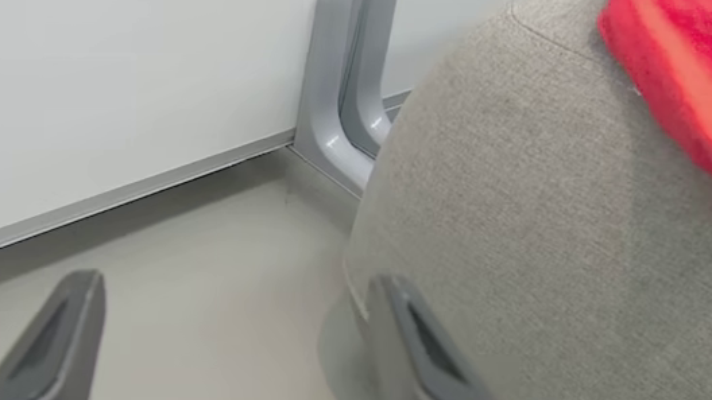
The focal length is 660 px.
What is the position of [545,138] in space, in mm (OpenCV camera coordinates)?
(92, -30, 358)

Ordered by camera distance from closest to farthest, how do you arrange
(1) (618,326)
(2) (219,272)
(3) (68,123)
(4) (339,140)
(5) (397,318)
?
(5) (397,318) < (1) (618,326) < (3) (68,123) < (2) (219,272) < (4) (339,140)

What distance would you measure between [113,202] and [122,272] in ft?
0.221

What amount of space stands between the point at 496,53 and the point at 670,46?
86mm

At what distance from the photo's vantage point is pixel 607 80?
349 millimetres

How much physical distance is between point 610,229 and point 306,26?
0.398m

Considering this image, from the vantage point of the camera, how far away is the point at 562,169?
351 mm

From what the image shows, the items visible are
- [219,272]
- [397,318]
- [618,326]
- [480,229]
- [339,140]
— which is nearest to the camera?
[397,318]

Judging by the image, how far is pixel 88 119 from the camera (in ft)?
1.687

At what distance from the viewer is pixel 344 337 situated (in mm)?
599

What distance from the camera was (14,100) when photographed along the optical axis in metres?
0.456

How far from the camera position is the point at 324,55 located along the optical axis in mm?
678

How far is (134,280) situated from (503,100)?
0.375 metres

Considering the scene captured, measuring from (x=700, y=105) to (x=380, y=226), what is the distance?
19.2cm

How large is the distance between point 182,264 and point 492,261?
34.1cm

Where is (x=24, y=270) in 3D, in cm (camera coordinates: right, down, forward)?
(-30.4, 6.3, 56.8)

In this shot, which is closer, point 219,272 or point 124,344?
point 124,344

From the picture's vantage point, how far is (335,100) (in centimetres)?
71.5

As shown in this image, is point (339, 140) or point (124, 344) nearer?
point (124, 344)

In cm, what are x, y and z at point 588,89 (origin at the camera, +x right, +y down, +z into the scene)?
(11.0, -5.3, 35.2)

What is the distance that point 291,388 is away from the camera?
1.774 ft

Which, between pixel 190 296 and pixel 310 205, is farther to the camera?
pixel 310 205

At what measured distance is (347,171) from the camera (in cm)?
70.2
